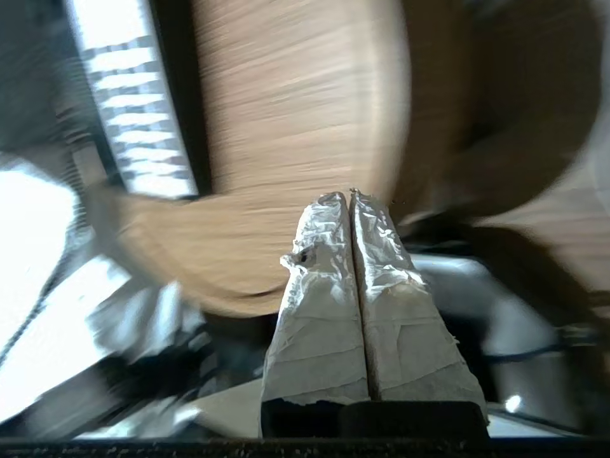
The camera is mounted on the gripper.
For this image, determine the depth of pixel (260, 273). [mm] Return JSON. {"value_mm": 373}
Has pixel (164, 138) got more than 200 mm of space between it and the camera? Return JSON. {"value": true}
How far does pixel (348, 180) lie from the point of view of this shot? [mm] Return JSON. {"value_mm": 288}
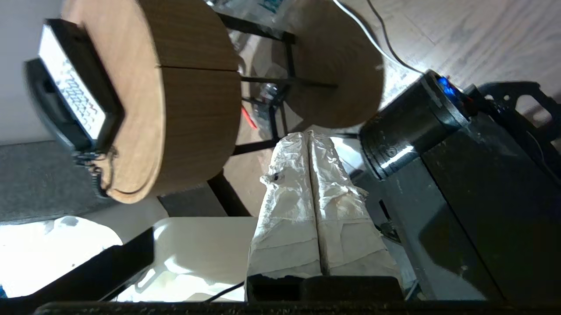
For this image, determine the depth of pixel (55, 123). [mm] Return JSON. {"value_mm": 493}
Has pixel (366, 89) got more than 1000 mm of space between it and the camera? Return JSON. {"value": false}
How far does pixel (50, 238) lie from the point of view of this shot? [mm] Return JSON. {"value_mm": 773}
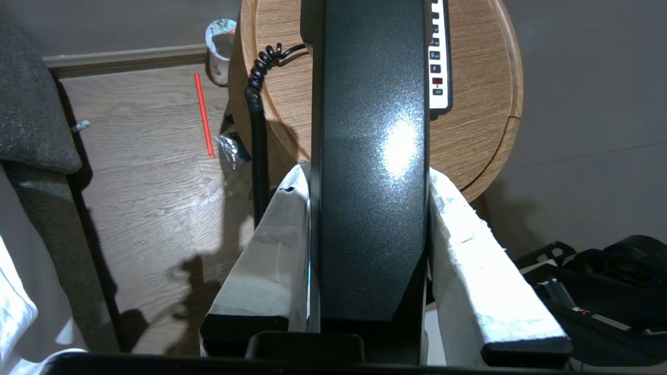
For this image, determine the depth of pixel (137, 300). [mm] Return JSON. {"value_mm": 803}
Has pixel (626, 68) got more than 1500 mm of space between it and the camera? Return JSON. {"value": false}
How far does pixel (220, 20) lie from the point of view of this shot? [mm] Return JSON. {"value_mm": 748}
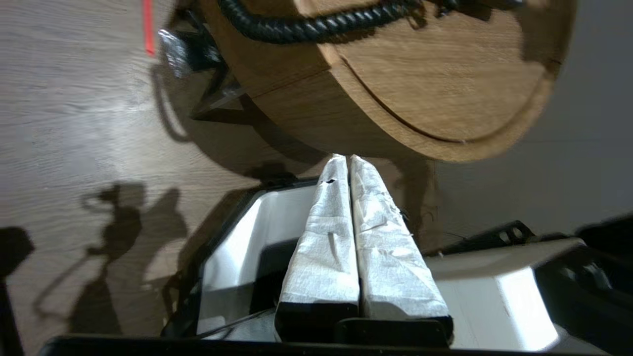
For this image, determine the depth of pixel (266, 90). [mm] Return JSON. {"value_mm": 304}
Has pixel (426, 37) got more than 100 mm of space between it and the camera? Return JSON. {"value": true}
How far does pixel (81, 101) lie from the point of view of this shot? [mm] Return JSON. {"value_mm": 621}
